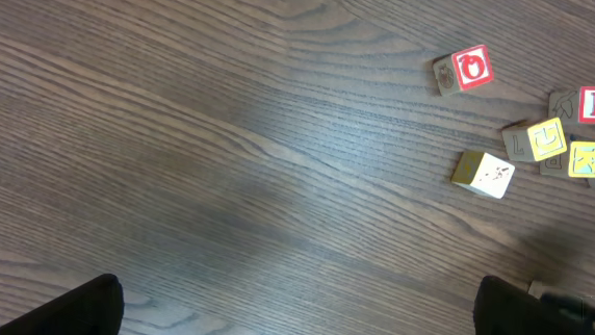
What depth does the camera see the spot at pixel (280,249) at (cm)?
Approximately 29.1 centimetres.
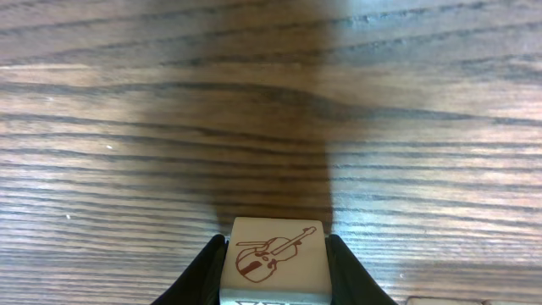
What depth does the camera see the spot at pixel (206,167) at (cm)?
Approximately 9.2 centimetres.
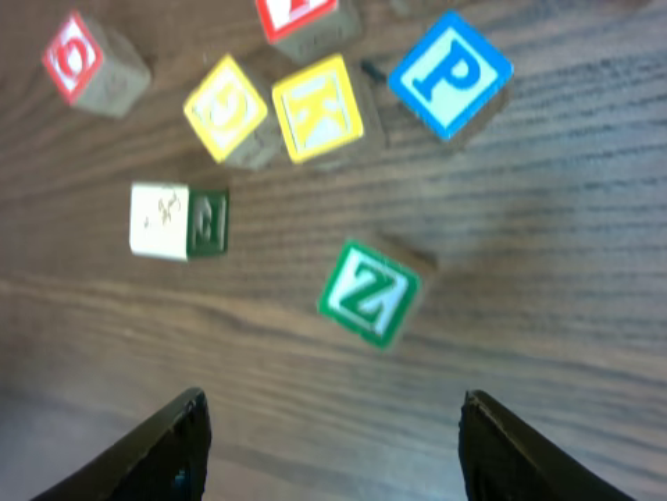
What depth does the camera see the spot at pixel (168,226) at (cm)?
Approximately 18.7 centimetres.
